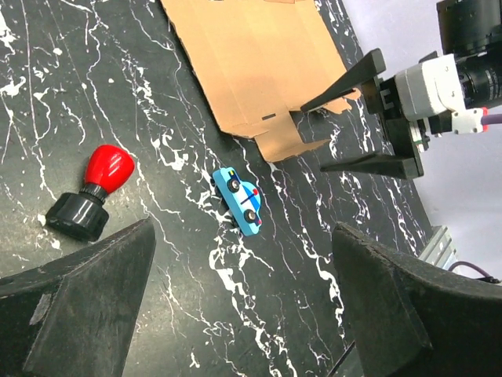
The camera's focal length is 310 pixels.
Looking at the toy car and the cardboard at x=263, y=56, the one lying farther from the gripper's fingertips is the cardboard.
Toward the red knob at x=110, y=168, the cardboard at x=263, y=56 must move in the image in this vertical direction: down.
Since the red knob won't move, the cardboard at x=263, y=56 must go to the left in the image to meet it.
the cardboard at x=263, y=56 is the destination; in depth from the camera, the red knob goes farther
